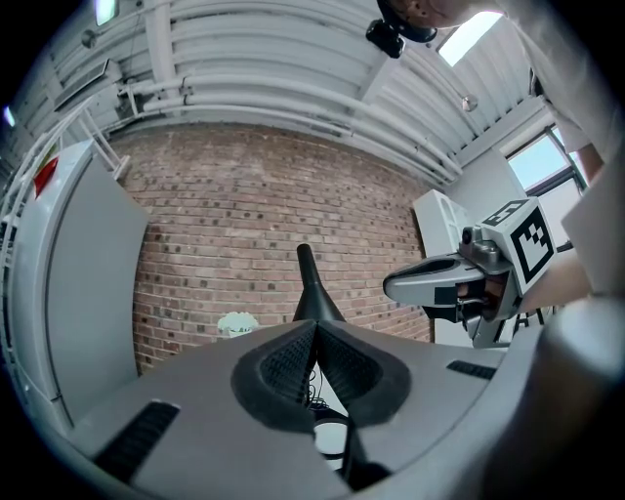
(1) which is nearer, the surface at 426,250 or the surface at 204,187
Solution: the surface at 204,187
(2) How long would a straight line from the surface at 204,187 to the surface at 324,305 be?
Solution: about 100.7 centimeters
(3) What is the distance between the camera and the surface at 324,305?
Solution: about 29.2 centimeters
(4) Find the distance between the surface at 296,121 and the camera.
Solution: about 111.6 centimeters
(5) The surface at 393,188 is it farther from camera than the surface at 308,117?
Solution: yes
(6) What's the z-distance of the surface at 439,326 from the camera?
Solution: about 92.3 centimeters
(7) Determine the distance from the surface at 426,250 to the surface at 393,188.
Solution: about 70.0 centimeters
(8) I'd like to know the distance between the surface at 439,326 and the surface at 296,121.
Solution: about 221.7 centimeters
